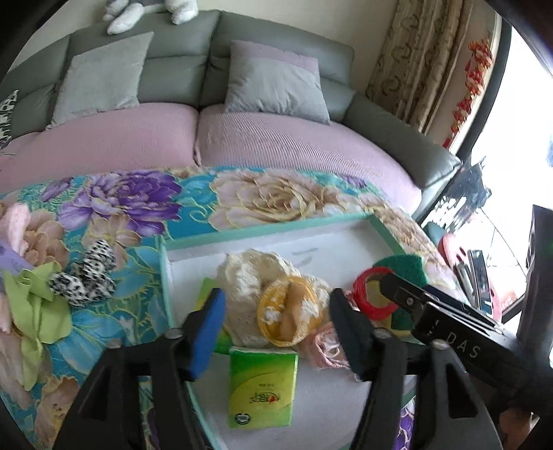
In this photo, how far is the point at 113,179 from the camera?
26.1 centimetres

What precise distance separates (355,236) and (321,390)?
0.215 metres

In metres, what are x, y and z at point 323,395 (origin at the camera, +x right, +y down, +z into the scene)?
(0.042, 0.139, 0.148)

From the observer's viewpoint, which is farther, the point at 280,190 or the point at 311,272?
the point at 280,190

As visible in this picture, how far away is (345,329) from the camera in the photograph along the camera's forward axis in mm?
86

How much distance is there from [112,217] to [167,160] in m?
0.191

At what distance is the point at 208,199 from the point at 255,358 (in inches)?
8.57

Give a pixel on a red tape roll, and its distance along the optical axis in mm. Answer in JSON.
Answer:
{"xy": [372, 299], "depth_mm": 194}

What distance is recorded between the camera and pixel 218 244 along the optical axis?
211 millimetres

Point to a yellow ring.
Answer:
(287, 317)

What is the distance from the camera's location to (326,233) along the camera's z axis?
0.282 meters

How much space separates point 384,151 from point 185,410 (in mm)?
976

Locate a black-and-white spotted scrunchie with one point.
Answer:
(86, 277)

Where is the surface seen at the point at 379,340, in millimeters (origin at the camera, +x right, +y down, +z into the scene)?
(41, 40, 69)

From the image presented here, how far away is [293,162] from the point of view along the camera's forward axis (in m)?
0.443

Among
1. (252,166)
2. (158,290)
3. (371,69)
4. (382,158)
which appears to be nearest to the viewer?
(158,290)

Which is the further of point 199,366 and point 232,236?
point 232,236

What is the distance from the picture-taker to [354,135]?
0.748 metres

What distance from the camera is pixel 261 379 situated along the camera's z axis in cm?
11.9

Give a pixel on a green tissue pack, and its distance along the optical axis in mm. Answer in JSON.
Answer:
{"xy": [263, 386], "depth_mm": 117}

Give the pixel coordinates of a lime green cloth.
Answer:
(35, 305)

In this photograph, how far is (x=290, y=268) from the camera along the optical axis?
178 mm
